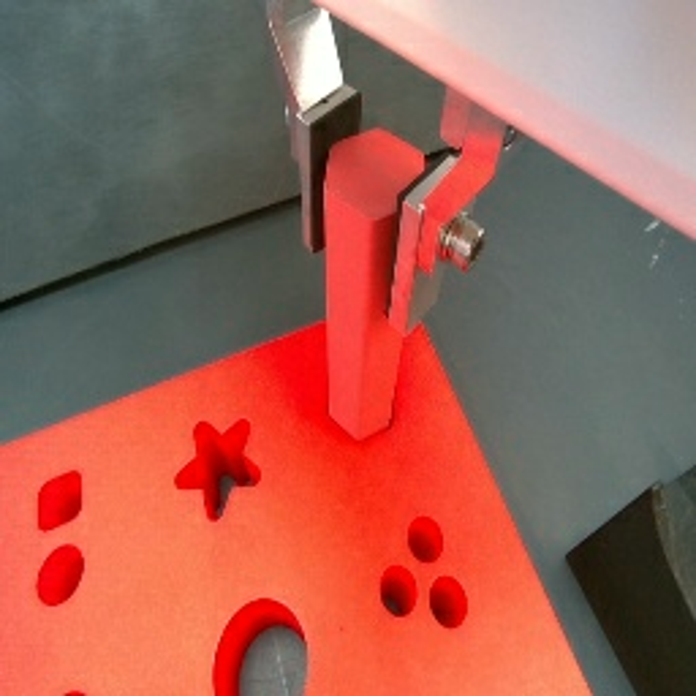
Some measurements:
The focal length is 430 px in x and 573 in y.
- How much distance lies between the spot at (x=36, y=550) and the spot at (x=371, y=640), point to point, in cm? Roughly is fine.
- 14cm
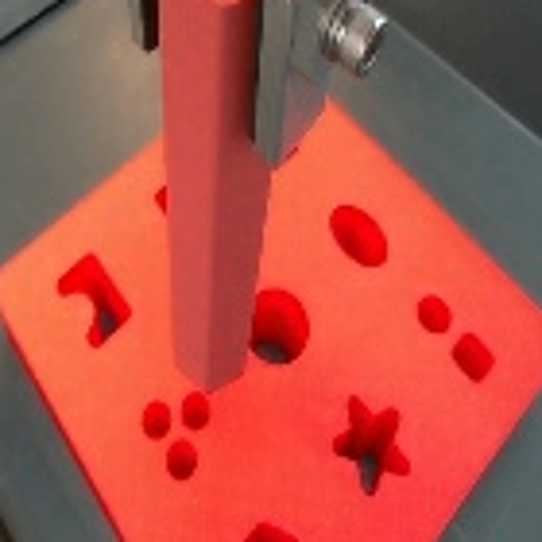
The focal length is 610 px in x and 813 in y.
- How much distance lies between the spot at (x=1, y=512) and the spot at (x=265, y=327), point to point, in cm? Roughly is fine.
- 17cm
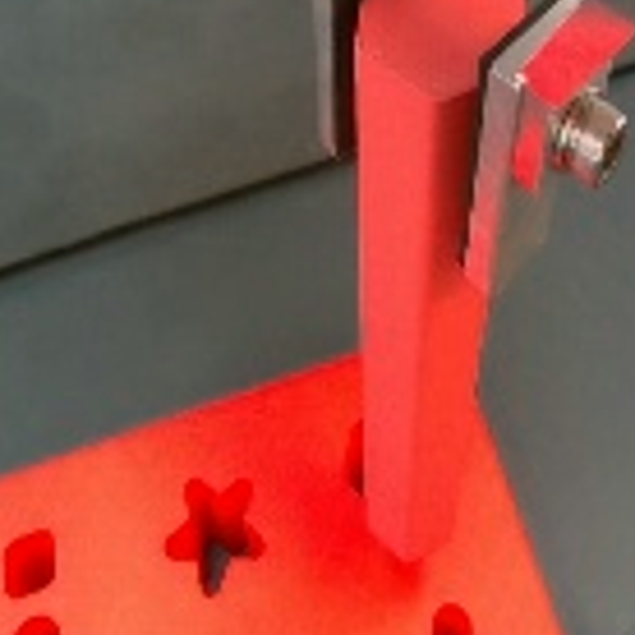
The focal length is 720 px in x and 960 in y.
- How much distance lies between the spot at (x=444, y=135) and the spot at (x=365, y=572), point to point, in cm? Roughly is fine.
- 18cm
